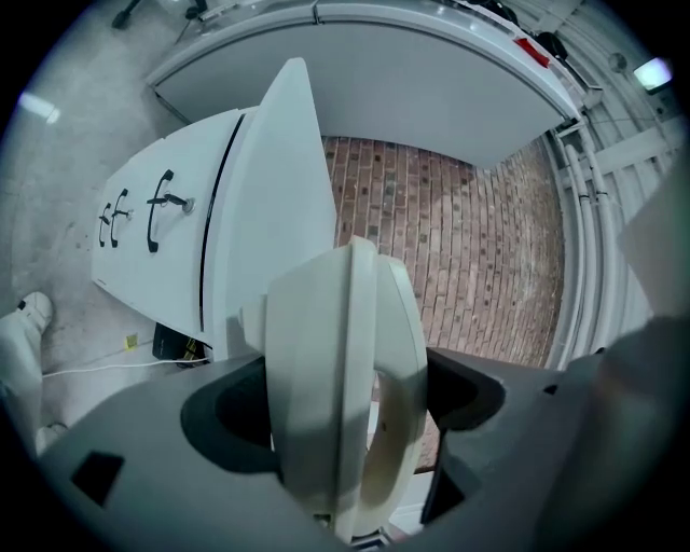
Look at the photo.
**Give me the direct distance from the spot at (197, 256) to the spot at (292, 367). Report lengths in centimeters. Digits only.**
17.8

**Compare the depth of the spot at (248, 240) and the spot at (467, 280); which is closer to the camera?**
spot at (248, 240)

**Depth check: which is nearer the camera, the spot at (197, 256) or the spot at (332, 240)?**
spot at (197, 256)

